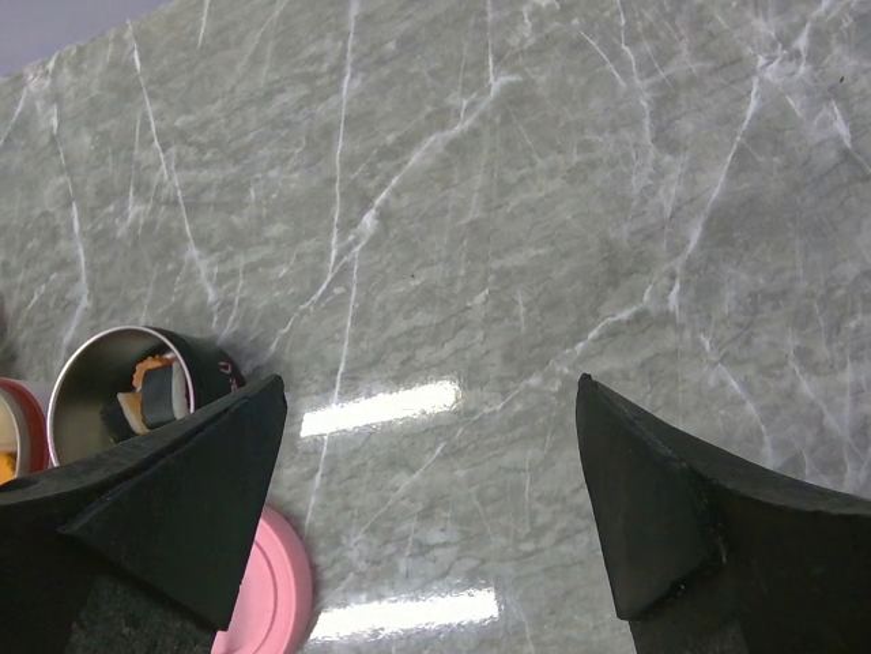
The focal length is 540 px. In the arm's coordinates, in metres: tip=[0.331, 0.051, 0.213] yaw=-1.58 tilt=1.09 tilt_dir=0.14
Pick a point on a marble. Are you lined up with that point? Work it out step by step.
Marble: at (440, 210)
Going straight down, the gripper lands at: (530, 411)
Gap right in the picture ≈ -0.059 m
Gap up in the picture ≈ 0.142 m
Picture right, in the arm's axes = (cos(yaw), sin(yaw)) = (cos(-1.58), sin(-1.58)) = (-0.009, -1.000)
Picture up, in the arm's axes = (-sin(yaw), cos(yaw)) = (1.000, -0.009)
Move = gap right × picture right + gap up × picture up = -0.059 × (-0.009, -1.000) + 0.142 × (1.000, -0.009) = (0.143, 0.058) m
New position = tip + move = (0.331, 0.051) + (0.143, 0.058) = (0.474, 0.109) m
Length of the move = √(0.143² + 0.058²) = 0.154 m
Lined up (within 0.02 m)? 0.154 ≥ 0.02, so no
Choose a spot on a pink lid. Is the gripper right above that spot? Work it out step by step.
Pink lid: at (274, 605)
Going straight down, the gripper lands at: (530, 411)
Gap right in the picture ≈ -0.166 m
Gap up in the picture ≈ -0.124 m
Picture right, in the arm's axes = (cos(yaw), sin(yaw)) = (cos(-1.58), sin(-1.58)) = (-0.009, -1.000)
Picture up, in the arm's axes = (-sin(yaw), cos(yaw)) = (1.000, -0.009)
Move = gap right × picture right + gap up × picture up = -0.166 × (-0.009, -1.000) + (-0.124) × (1.000, -0.009) = (-0.123, 0.167) m
New position = tip + move = (0.331, 0.051) + (-0.123, 0.167) = (0.208, 0.218) m
Length of the move = √((-0.123)² + 0.167²) = 0.207 m
Lined up (within 0.02 m)? 0.207 ≥ 0.02, so no
